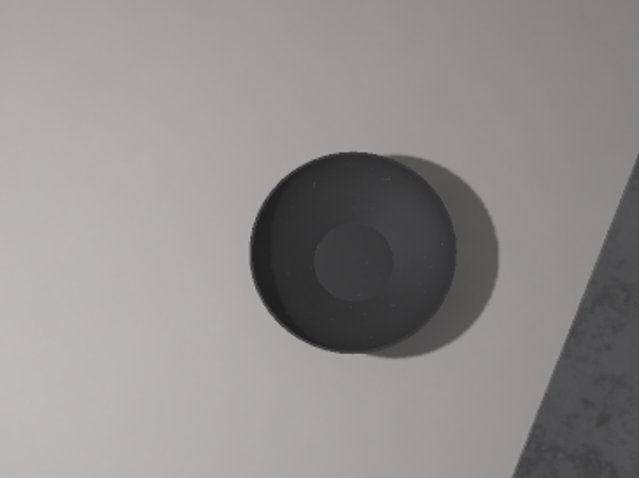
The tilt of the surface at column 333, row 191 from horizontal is 35 deg.
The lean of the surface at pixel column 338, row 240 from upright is 90 deg.
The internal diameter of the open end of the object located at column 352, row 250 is 14.0 cm.
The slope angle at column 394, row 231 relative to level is 28 deg.
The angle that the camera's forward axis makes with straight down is 15 deg.
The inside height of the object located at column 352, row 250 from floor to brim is 3.5 cm.
